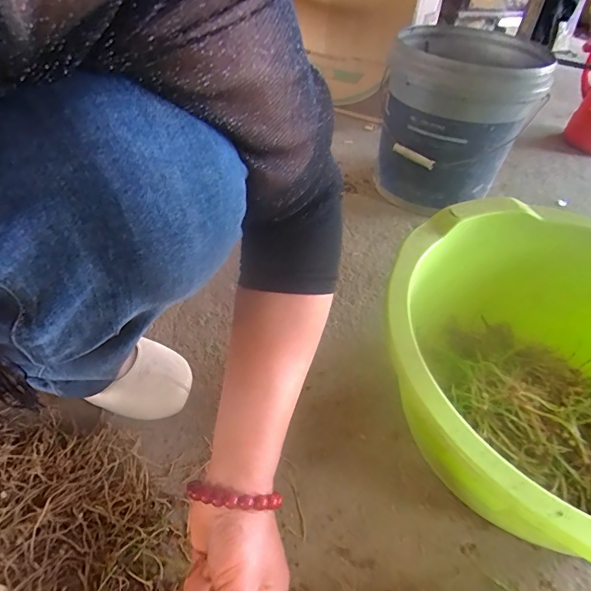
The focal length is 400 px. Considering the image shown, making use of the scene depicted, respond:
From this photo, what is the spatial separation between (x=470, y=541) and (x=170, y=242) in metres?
0.410

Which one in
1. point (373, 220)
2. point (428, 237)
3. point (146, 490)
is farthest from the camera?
point (373, 220)

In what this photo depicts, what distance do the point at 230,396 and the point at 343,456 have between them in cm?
20.4

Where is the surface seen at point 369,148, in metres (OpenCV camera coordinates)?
(0.196, -0.389, 1.054)

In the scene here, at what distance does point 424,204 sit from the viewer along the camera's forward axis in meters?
0.812

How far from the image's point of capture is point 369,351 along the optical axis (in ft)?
1.802

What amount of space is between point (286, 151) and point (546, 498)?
271 millimetres

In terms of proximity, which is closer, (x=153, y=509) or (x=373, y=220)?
(x=153, y=509)

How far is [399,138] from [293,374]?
60.1cm

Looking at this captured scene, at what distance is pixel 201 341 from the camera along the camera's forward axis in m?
0.534

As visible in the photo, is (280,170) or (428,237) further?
(428,237)

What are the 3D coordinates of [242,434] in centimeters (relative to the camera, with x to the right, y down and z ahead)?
(-3.8, 9.9, 28.4)

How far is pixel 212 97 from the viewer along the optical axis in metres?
0.161

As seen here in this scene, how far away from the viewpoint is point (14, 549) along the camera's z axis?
32.9cm

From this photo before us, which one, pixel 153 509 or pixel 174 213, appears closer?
pixel 174 213

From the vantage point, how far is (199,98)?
0.159m

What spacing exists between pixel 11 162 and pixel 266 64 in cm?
10.5

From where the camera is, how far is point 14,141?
0.142 meters

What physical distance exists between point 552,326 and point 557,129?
94.4 cm

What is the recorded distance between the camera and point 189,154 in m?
0.158

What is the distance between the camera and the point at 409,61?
2.073 ft

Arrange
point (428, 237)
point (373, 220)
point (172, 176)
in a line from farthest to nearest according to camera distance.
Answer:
point (373, 220)
point (428, 237)
point (172, 176)

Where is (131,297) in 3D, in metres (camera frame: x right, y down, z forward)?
(-0.075, 0.001, 0.182)
